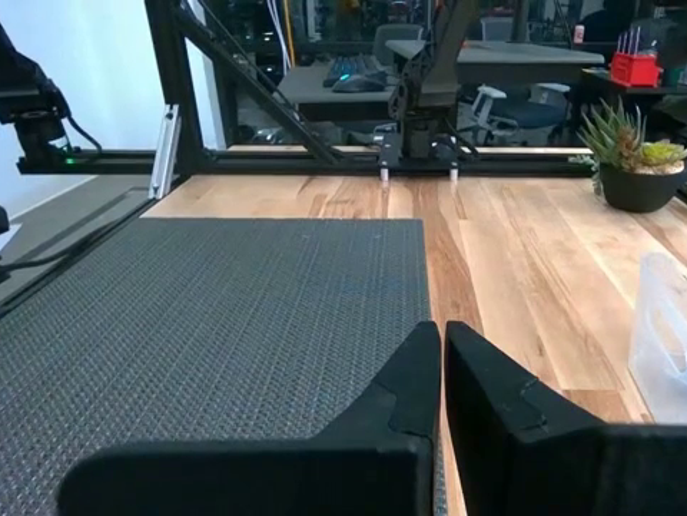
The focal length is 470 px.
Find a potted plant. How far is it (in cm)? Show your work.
Position in the image: (640, 177)
Opposite edges: (584, 124), (672, 195)
Size in the image = sqrt((672 - 584)^2 + (195 - 124)^2) = 113 px
Physical size ≈ 14.7 cm
Depth = focal length * physical size / size in the image = 470 * 14.7 / 113 = 61.1 cm
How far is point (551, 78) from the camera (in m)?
1.122
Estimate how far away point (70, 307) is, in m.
0.397
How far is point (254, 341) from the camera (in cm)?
35.6
